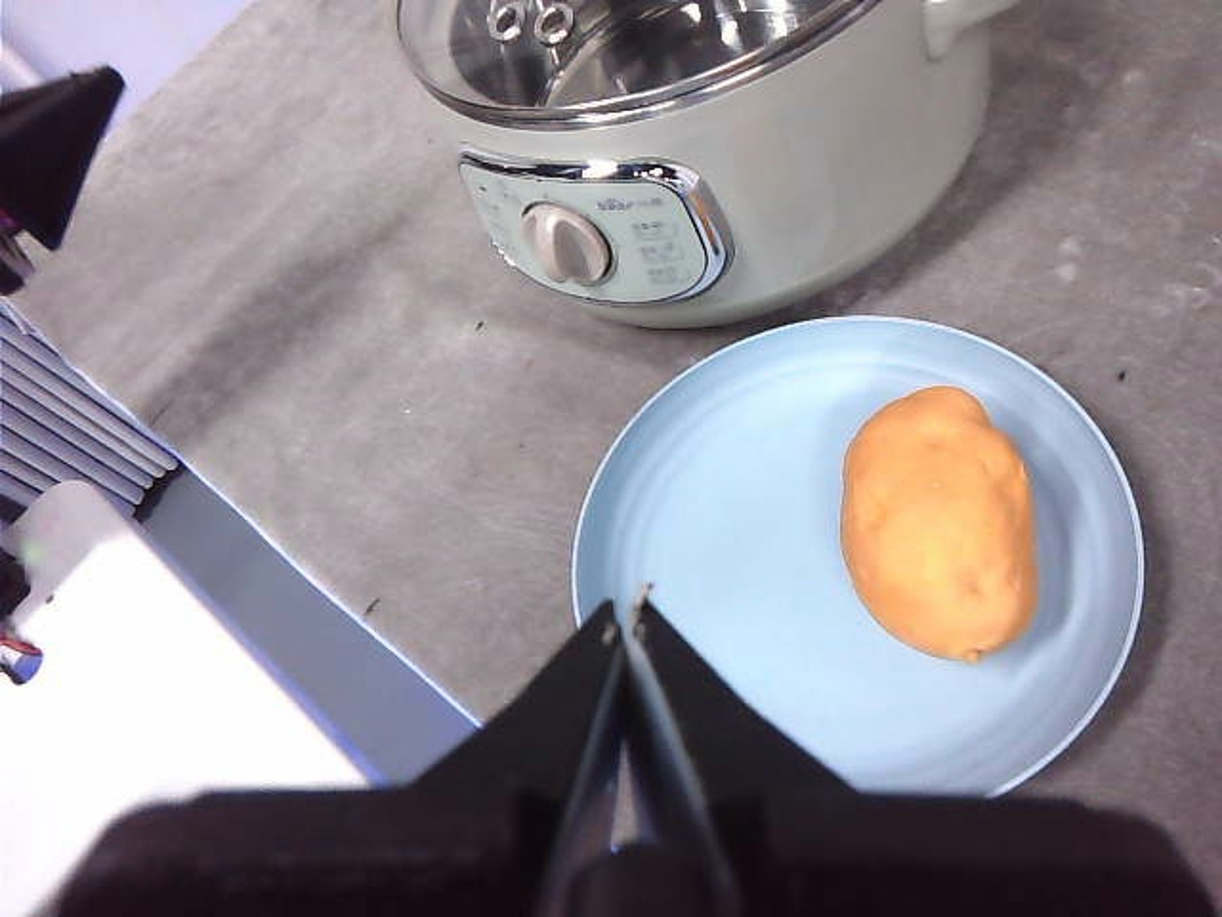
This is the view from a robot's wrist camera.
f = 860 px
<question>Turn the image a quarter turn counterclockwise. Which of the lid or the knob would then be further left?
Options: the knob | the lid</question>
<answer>the lid</answer>
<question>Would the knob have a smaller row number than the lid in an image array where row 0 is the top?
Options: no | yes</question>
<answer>no</answer>
